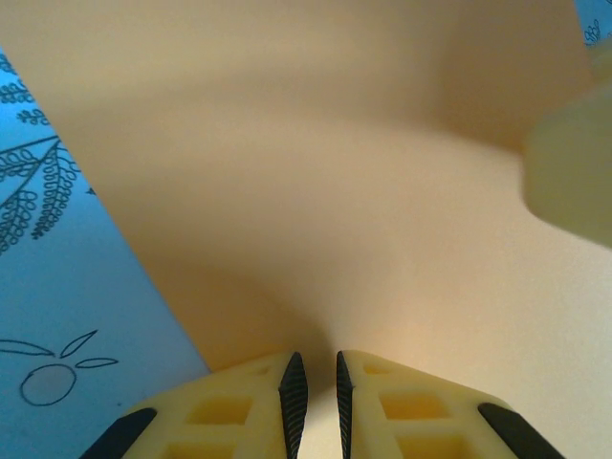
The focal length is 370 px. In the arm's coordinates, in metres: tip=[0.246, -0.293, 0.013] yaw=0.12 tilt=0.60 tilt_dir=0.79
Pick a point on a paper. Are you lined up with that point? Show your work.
Paper: at (92, 341)
Spot straight below the gripper: (315, 365)
Gap right in the image ≈ -0.048 m
Gap up in the image ≈ 0.015 m
Image right, in the arm's axes = (cos(yaw), sin(yaw)) = (cos(0.12), sin(0.12)) = (0.993, 0.120)
Image up, in the arm's axes = (-sin(yaw), cos(yaw)) = (-0.120, 0.993)
Move = gap right × image right + gap up × image up = -0.048 × (0.993, 0.120) + 0.015 × (-0.120, 0.993) = (-0.049, 0.009) m
Target = tip + move = (0.246, -0.293) + (-0.049, 0.009) = (0.197, -0.284) m
Distance to move = √((-0.049)² + 0.009²) = 0.050 m
Lined up (within 0.02 m)? 0.050 ≥ 0.02, so no
